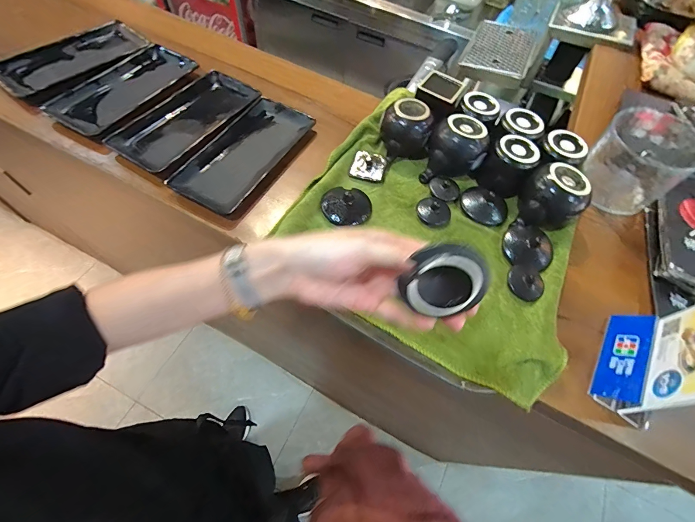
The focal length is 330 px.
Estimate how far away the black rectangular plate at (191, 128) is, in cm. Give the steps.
Edge pixels: (129, 161), (247, 85)
Physical size ≈ 20.0 cm
Apparent size = √((247 − 129)² + (161 − 85)²) = 140 px
Depth = focal length × physical size / apparent size = 330 × 20.0 / 140 = 47.1 cm
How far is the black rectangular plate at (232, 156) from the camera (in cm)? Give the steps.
Edge pixels: (194, 201), (289, 107)
Physical size ≈ 18.3 cm
Apparent size = √((289 − 194)² + (201 − 107)²) = 134 px
Depth = focal length × physical size / apparent size = 330 × 18.3 / 134 = 45.1 cm
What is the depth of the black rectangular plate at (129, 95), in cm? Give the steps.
Edge pixels: (63, 125), (187, 57)
Physical size ≈ 20.8 cm
Apparent size = √((187 − 63)² + (125 − 57)²) = 141 px
Depth = focal length × physical size / apparent size = 330 × 20.8 / 141 = 48.7 cm
